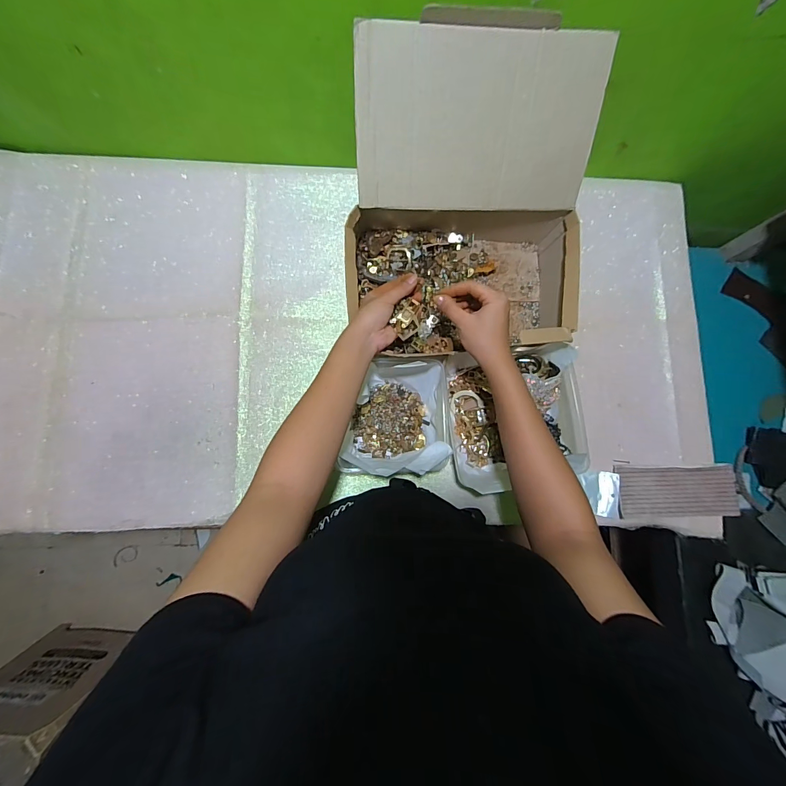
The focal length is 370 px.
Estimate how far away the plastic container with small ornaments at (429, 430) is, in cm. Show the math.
Edges: (388, 360), (388, 478)
Physical size ≈ 17.1 cm
Size in pixels = 478 − 360 = 118 px
Depth = focal length × physical size / size in pixels = 370 × 17.1 / 118 = 53.6 cm
